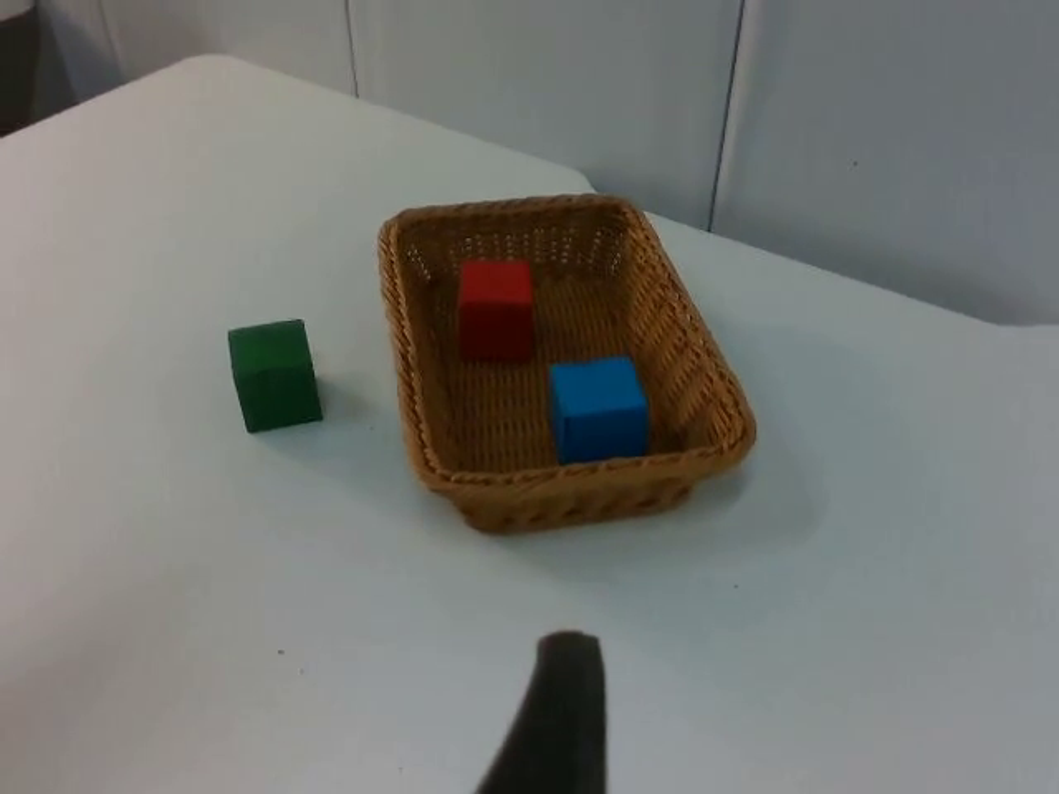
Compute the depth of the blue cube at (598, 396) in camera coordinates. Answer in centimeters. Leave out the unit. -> 58.5
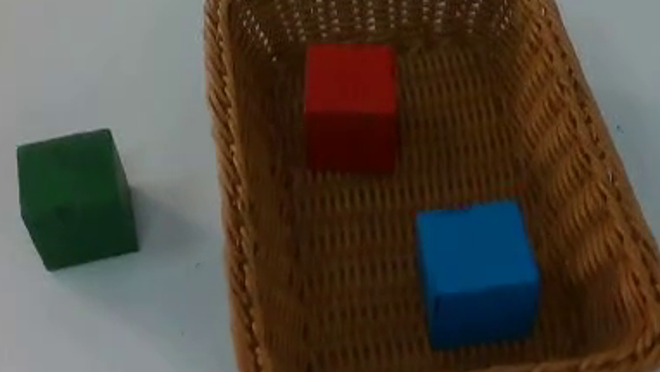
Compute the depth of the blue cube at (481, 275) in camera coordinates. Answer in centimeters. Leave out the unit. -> 47.9
